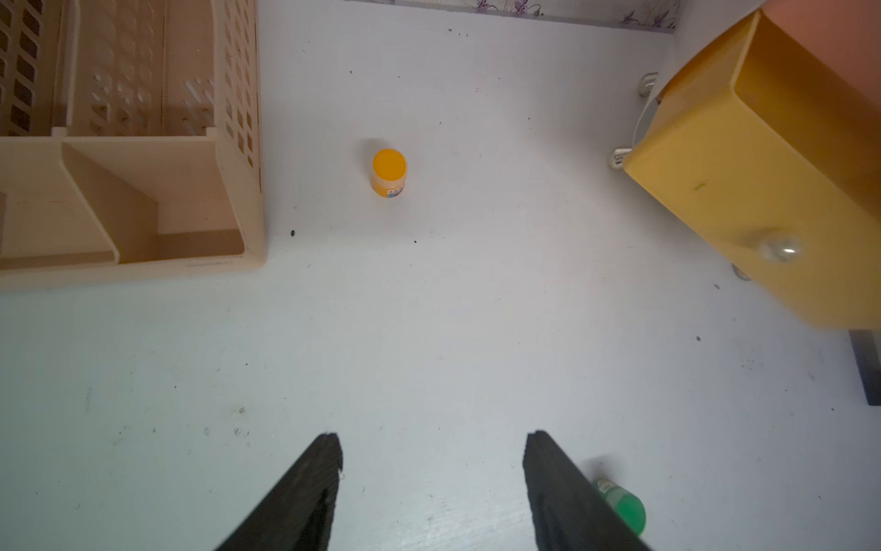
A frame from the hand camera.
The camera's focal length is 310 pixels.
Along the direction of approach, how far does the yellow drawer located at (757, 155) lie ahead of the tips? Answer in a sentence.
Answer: The remaining forward travel before the fingers are even with the yellow drawer is 140 mm.
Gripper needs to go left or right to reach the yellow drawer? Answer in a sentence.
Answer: Measured against the claw, the yellow drawer lies right.
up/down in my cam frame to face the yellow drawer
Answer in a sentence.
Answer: To point straight at the yellow drawer, the robot's hand shifts in its camera picture up.
